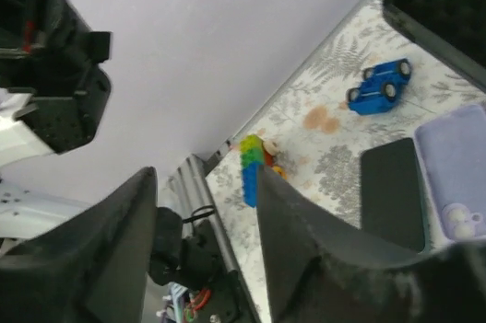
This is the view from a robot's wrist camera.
[request] Out of the blue toy car at (373,98) and the phone case at (481,203), which is closer to the end effector?
[reply] the phone case
